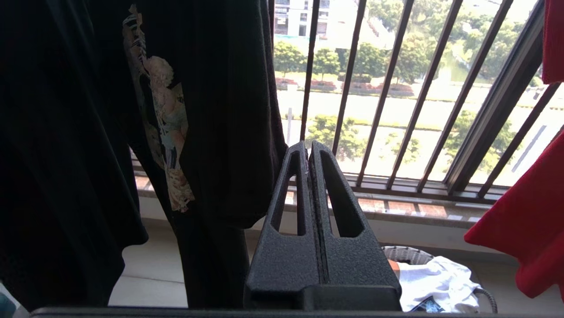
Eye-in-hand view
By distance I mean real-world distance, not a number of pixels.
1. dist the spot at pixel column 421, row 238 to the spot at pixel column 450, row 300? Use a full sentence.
The Euclidean distance from the spot at pixel column 421, row 238 to the spot at pixel column 450, row 300 measures 0.53m.
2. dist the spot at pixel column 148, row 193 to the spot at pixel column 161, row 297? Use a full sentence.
The Euclidean distance from the spot at pixel column 148, row 193 to the spot at pixel column 161, row 297 measures 0.45m.
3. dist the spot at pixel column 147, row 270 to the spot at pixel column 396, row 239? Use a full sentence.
The Euclidean distance from the spot at pixel column 147, row 270 to the spot at pixel column 396, row 239 measures 1.18m.
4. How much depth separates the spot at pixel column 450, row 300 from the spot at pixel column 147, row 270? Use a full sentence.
Behind the spot at pixel column 450, row 300, at a greater camera distance, sits the spot at pixel column 147, row 270, by 0.50m.
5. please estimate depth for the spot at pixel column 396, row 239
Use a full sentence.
The spot at pixel column 396, row 239 is at a depth of 1.35m.
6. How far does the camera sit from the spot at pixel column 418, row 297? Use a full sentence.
The camera is separated from the spot at pixel column 418, row 297 by 0.83m.
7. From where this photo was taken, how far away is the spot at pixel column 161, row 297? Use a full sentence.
Looking through the camera, the spot at pixel column 161, row 297 is about 1.24m away.
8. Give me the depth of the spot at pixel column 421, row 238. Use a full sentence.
As far as I can tell, the spot at pixel column 421, row 238 is 1.33m from the camera.
